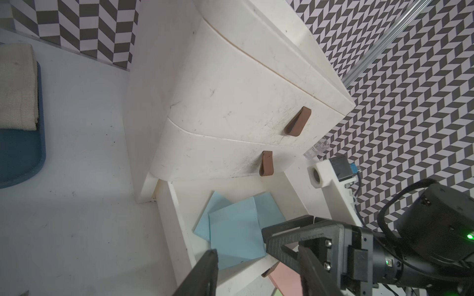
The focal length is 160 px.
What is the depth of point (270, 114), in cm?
18.0
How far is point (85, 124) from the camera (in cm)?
25.1
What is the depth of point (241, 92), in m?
0.14
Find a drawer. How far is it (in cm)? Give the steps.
Pixel: (234, 101)
Edge pixels: (226, 138), (271, 70)
Apparent span = √((271 - 226)² + (138 - 70)²) = 82 px
Real span ≈ 7.7 cm
Depth = focal length · real span / apparent span = 160 · 7.7 / 82 = 15.0 cm
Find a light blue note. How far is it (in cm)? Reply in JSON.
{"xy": [218, 201], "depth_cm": 30.5}
